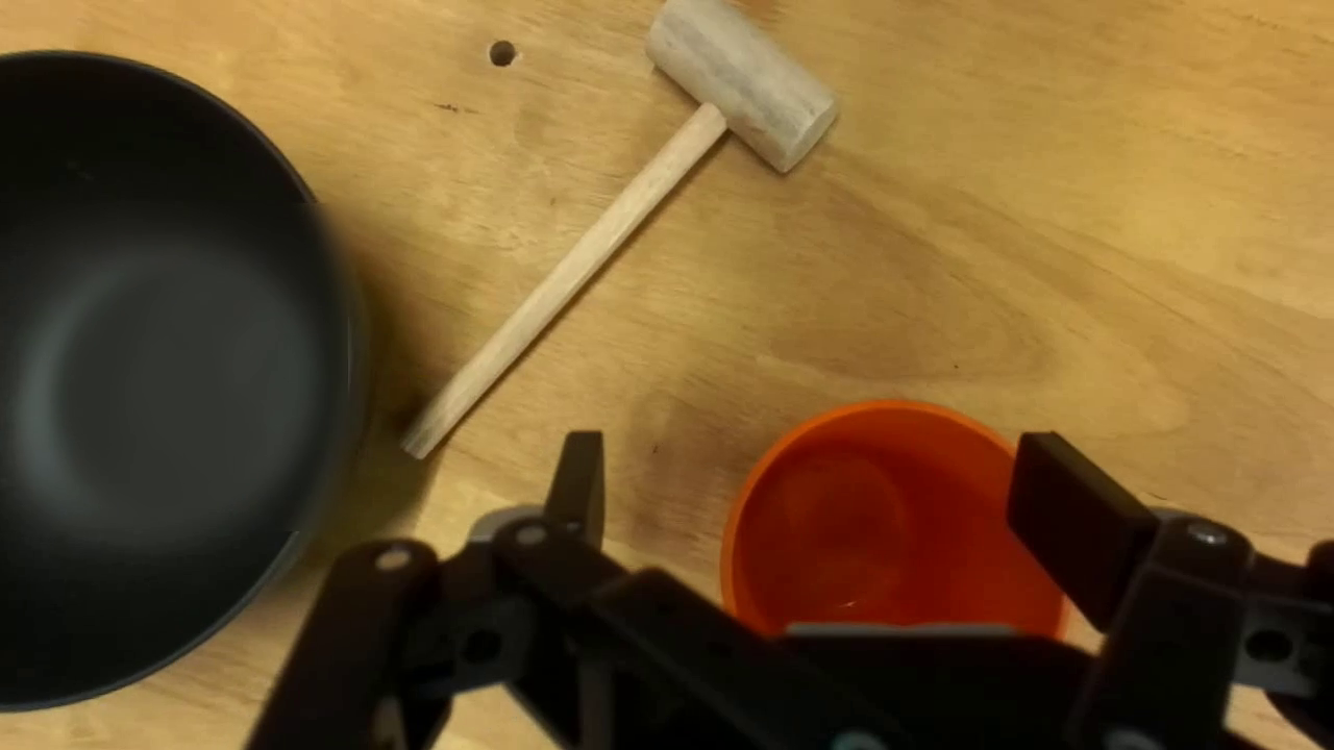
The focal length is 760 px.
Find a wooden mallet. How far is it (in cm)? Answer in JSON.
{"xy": [766, 100], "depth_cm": 24.0}
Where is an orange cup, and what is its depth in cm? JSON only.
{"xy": [868, 538], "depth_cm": 24.9}
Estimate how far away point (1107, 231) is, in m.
0.262
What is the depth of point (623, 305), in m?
0.264
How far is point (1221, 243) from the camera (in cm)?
26.0
